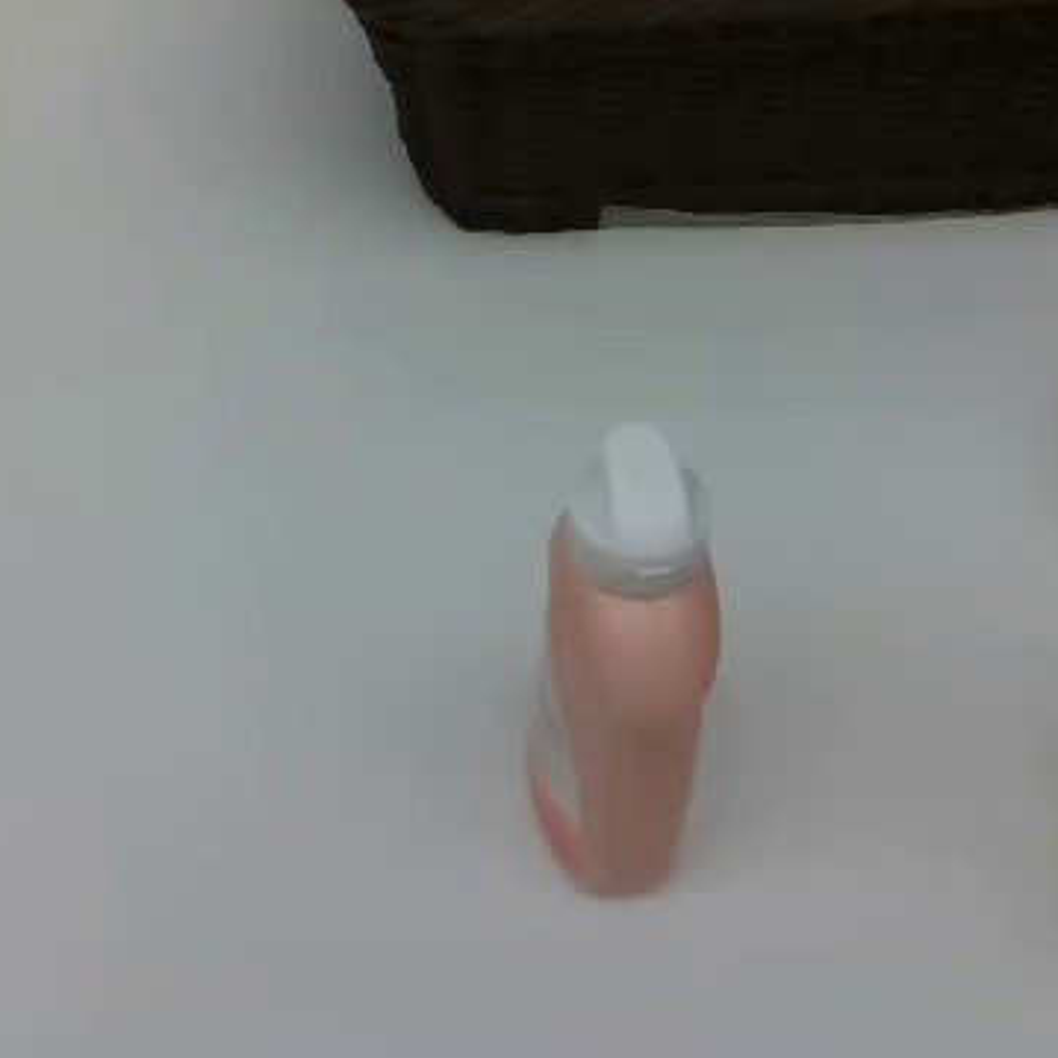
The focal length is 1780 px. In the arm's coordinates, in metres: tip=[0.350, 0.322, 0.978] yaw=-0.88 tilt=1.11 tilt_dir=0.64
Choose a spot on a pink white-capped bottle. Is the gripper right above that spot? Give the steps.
Pink white-capped bottle: pixel (632, 705)
Spot straight below the gripper: below the image
Gap right in the image ≈ 0.045 m
Gap up in the image ≈ 0.131 m
Image right, in the arm's axes = (cos(yaw), sin(yaw)) = (cos(-0.88), sin(-0.88)) = (0.637, -0.771)
Image up, in the arm's axes = (-sin(yaw), cos(yaw)) = (0.771, 0.637)
Move = gap right · image right + gap up · image up = 0.045 · (0.637, -0.771) + 0.131 · (0.771, 0.637) = (0.130, 0.049) m
Target = tip + move = (0.350, 0.322) + (0.130, 0.049) = (0.480, 0.371) m
Distance to move = √(0.130² + 0.049²) = 0.139 m
Lined up (within 0.02 m)? 0.139 ≥ 0.02, so no
